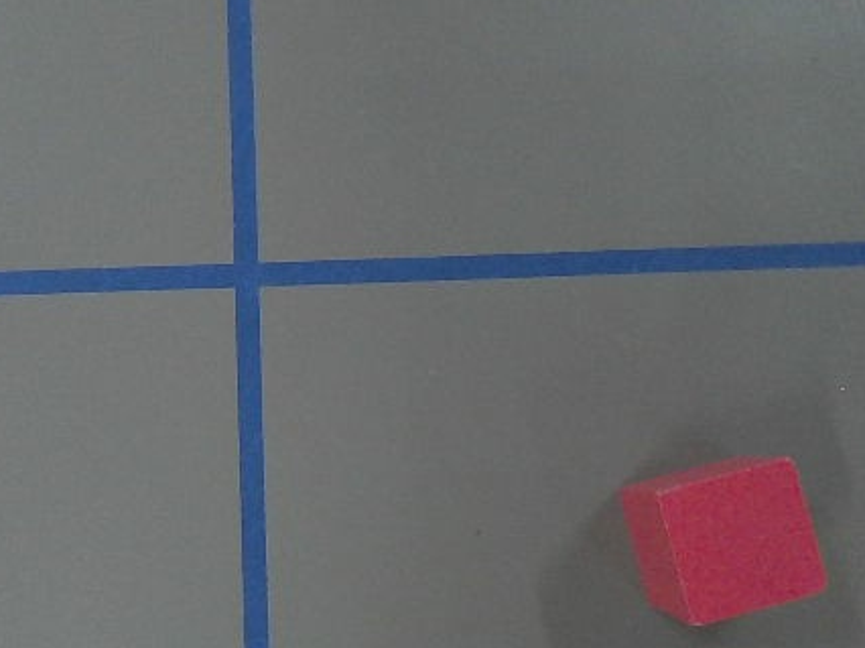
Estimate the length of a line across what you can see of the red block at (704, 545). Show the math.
Real size ≈ 6.7 cm
Edge pixels: (637, 563), (812, 517)
Apparent size = √((812 - 637)² + (563 - 517)²) = 181 px
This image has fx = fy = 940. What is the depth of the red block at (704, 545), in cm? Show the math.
Distance from the camera = focal length · real size / apparent size = 940 · 6.7 / 181 = 34.8 cm
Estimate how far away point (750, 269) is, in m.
0.388
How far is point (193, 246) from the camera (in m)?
0.392
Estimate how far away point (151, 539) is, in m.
0.388
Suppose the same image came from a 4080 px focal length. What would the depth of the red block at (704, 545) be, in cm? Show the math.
Distance from the camera = focal length · real size / apparent size = 4080 · 6.7 / 181 = 151.0 cm
